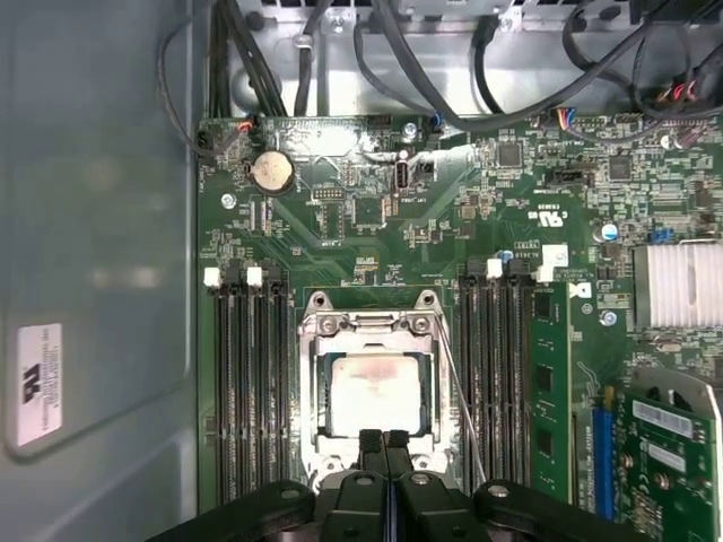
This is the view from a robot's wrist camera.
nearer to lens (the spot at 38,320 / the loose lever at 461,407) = The spot at 38,320
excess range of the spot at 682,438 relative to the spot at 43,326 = 5cm
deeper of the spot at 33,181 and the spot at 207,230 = The spot at 207,230
